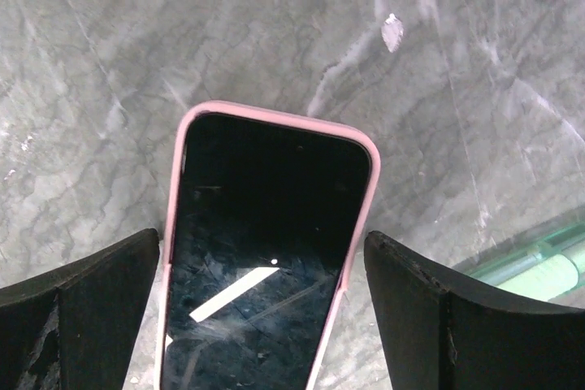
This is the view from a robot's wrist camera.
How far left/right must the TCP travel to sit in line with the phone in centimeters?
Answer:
right: 0.4
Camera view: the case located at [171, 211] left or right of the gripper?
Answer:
left
